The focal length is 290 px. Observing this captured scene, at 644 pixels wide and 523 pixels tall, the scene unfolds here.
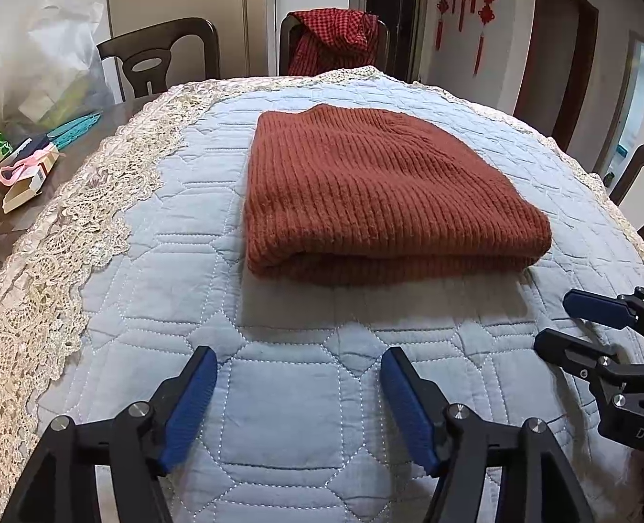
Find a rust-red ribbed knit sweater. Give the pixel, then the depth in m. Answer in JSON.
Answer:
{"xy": [379, 193], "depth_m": 0.134}

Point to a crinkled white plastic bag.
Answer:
(48, 69)

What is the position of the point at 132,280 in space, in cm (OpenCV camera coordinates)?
(-10.5, 1.0, 13.9)

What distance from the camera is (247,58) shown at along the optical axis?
0.859m

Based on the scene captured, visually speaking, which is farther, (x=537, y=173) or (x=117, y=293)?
(x=537, y=173)

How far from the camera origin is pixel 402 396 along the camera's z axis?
0.293 feet

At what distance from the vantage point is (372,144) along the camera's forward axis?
17.6 cm

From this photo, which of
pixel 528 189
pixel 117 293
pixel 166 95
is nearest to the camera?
pixel 117 293

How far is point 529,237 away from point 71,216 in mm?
334

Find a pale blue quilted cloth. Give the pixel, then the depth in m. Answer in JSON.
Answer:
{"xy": [301, 423], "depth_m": 0.100}

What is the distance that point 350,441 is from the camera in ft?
0.317

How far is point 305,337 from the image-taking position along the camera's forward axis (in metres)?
0.127

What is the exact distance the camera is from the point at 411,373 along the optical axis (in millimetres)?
95

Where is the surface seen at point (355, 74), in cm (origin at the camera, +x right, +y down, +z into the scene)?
(7.1, -35.9, 48.2)

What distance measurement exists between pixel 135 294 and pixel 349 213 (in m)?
0.117

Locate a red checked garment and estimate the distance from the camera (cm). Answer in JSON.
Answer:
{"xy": [335, 40], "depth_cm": 78.2}

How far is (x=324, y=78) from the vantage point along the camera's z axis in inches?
18.21

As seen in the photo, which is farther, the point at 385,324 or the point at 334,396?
the point at 385,324

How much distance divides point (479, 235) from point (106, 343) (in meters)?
0.192

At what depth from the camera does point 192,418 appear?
3.10 inches

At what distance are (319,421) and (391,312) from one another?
0.207 ft
